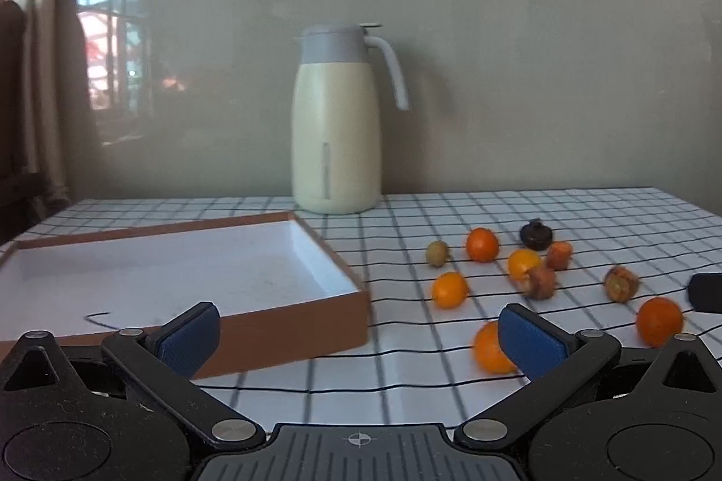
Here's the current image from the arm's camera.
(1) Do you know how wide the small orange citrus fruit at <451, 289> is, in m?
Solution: roughly 0.033 meters
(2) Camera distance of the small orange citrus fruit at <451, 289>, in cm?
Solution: roughly 36.1 centimeters
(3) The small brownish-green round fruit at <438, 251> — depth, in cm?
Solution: roughly 44.4 centimeters
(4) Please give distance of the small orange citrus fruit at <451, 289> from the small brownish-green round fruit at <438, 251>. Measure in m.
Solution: roughly 0.087 meters
